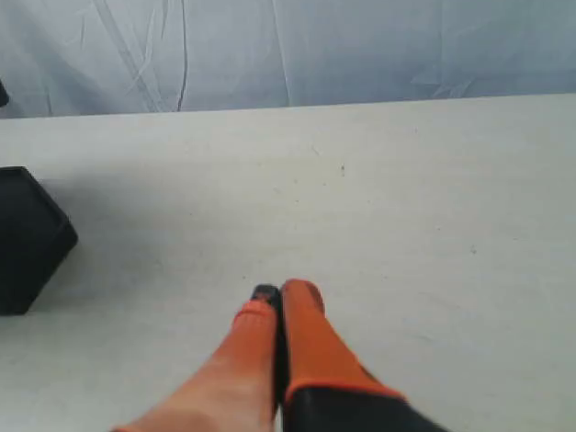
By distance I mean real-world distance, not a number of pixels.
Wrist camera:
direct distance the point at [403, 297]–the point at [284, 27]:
49.8 cm
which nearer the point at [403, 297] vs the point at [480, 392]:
The point at [480, 392]
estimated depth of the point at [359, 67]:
71.5 cm
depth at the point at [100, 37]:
77.9 cm
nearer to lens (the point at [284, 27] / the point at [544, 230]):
The point at [544, 230]
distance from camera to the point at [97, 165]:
63.6 cm
